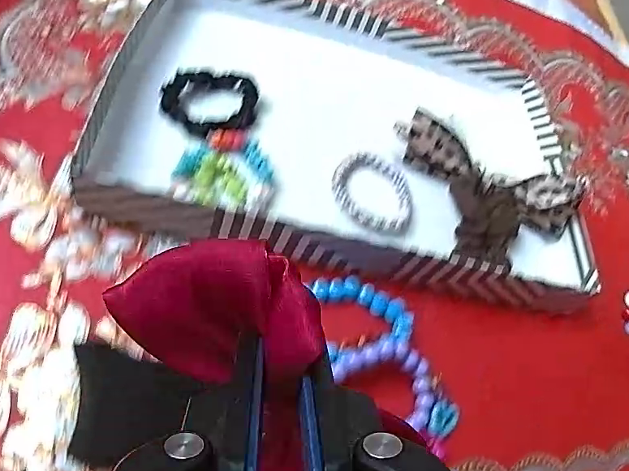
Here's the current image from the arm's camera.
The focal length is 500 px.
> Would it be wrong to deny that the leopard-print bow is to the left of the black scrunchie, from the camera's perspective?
No
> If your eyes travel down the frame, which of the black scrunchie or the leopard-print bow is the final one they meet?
The leopard-print bow
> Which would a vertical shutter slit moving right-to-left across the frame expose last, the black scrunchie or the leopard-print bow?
The black scrunchie
